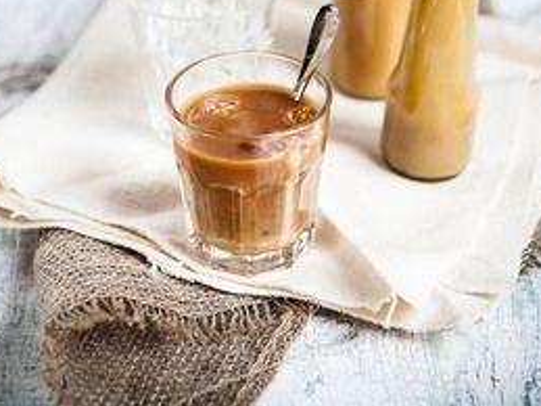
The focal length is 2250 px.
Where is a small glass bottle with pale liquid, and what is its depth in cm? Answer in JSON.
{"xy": [437, 55], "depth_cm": 117.2}
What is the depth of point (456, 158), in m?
1.192
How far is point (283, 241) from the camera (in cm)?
112.7
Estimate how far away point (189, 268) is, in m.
1.124
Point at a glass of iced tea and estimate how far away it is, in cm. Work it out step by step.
Location: (249, 158)
Edges: (241, 53), (255, 271)
Apparent span = sqrt((255 - 241)**2 + (271 - 53)**2) = 218 px
Actual span ~ 10.9 cm
Depth = focal length * actual span / apparent span = 2250 * 10.9 / 218 = 112.5 cm
